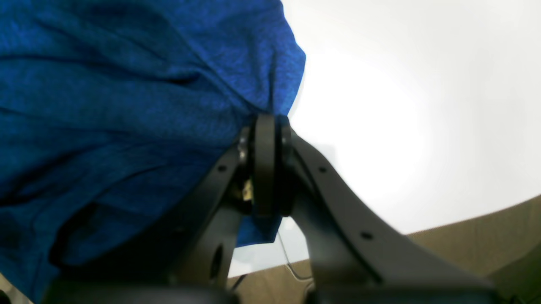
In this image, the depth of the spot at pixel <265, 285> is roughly 41.3 in.
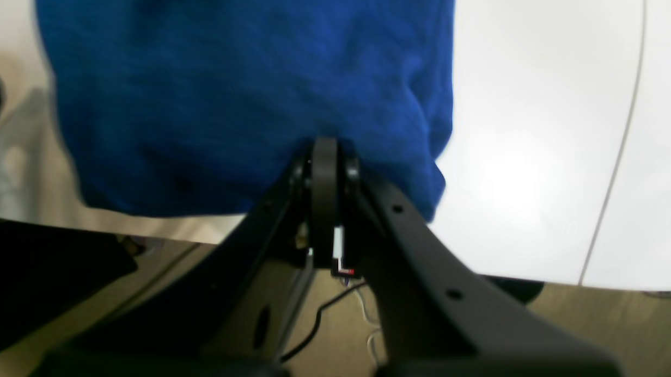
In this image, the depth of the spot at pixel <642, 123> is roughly 5.3 in.
